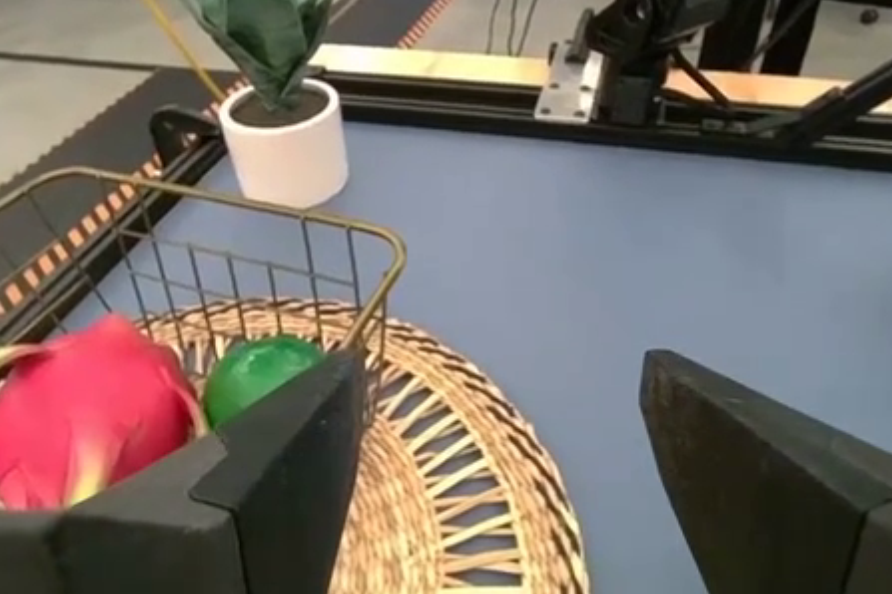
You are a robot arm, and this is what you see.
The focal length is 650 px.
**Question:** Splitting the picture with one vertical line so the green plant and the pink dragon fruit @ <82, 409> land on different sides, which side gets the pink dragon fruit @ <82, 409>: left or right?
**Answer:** Left.

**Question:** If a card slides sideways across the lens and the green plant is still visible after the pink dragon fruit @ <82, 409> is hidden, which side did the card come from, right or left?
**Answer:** Left.

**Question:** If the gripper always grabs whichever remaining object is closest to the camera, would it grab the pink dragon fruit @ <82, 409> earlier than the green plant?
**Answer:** Yes.

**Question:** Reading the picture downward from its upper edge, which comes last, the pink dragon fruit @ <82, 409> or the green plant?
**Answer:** The pink dragon fruit.

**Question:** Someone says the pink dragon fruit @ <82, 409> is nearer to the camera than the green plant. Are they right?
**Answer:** Yes.

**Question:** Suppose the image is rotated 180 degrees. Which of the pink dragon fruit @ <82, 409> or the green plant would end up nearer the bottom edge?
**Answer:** The green plant.

